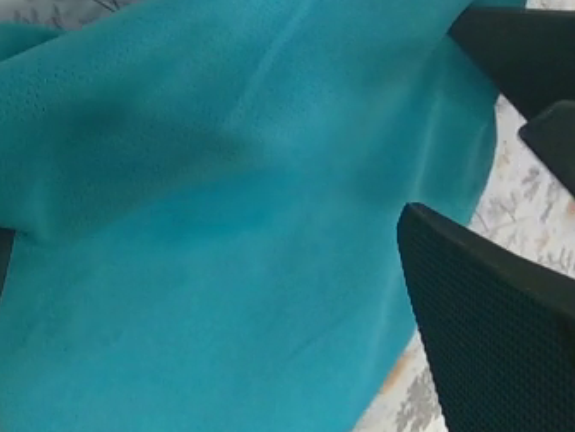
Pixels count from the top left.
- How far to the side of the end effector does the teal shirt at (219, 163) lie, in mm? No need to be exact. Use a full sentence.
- The side offset from the fingertips to the teal shirt works out to 5 mm to the right.
